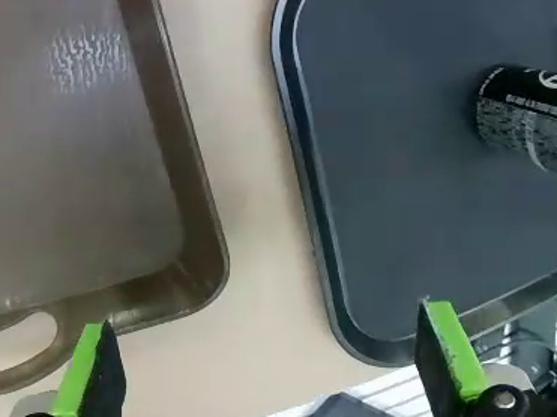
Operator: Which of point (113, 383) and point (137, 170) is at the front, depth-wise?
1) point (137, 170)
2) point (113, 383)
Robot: 2)
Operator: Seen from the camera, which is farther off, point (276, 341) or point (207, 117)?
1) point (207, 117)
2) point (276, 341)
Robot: 2)
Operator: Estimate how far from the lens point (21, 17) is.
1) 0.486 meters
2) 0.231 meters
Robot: 2)
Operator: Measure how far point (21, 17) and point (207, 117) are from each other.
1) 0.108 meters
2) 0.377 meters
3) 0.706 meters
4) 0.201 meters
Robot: 1)
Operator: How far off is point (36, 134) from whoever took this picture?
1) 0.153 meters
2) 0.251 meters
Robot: 2)
